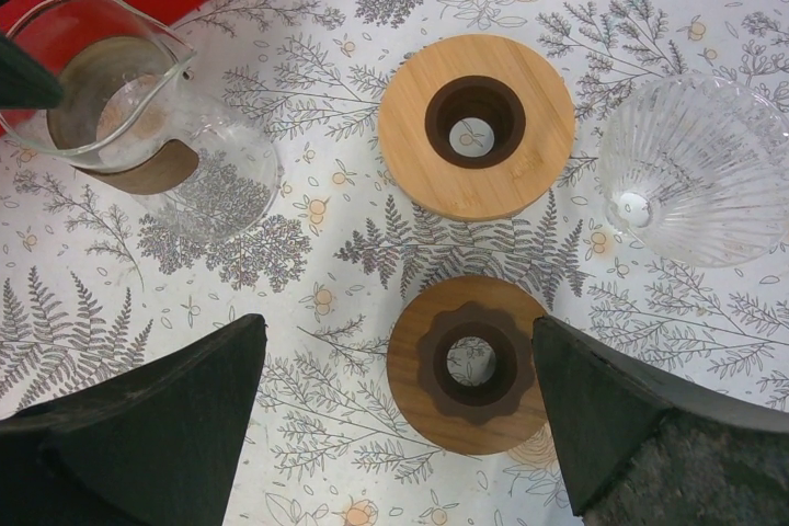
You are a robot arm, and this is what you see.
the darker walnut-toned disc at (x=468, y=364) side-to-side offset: right 1.7 in
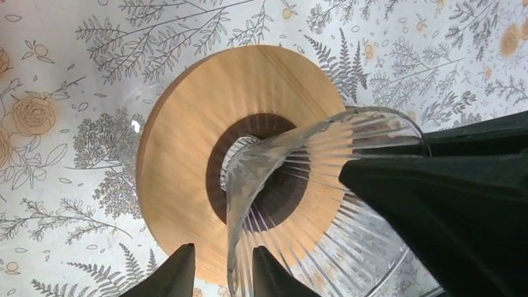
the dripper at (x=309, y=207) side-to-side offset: right 1.8 in
